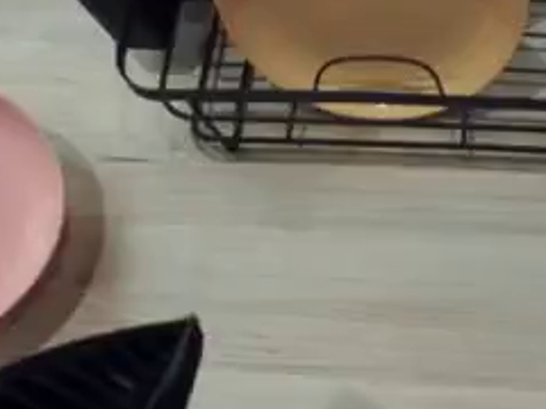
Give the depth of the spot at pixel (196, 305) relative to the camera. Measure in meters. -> 0.517 m
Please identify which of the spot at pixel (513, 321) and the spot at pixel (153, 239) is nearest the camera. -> The spot at pixel (513, 321)
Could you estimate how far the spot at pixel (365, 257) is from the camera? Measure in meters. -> 0.505 m
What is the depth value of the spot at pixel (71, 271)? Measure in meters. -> 0.546 m
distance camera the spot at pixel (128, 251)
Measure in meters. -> 0.543 m
